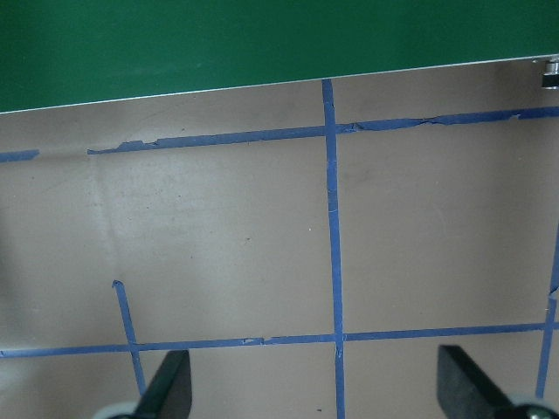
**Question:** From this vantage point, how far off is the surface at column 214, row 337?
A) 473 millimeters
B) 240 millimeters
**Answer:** A) 473 millimeters

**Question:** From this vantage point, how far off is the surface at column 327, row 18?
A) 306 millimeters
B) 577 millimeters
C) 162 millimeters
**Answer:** A) 306 millimeters

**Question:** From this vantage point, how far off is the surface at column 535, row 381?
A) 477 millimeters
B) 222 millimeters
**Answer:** A) 477 millimeters

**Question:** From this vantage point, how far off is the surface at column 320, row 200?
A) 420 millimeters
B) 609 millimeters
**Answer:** A) 420 millimeters

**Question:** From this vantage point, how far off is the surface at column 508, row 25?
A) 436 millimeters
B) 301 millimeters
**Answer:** B) 301 millimeters

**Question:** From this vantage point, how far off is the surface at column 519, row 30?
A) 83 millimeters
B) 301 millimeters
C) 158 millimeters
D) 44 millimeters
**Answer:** B) 301 millimeters

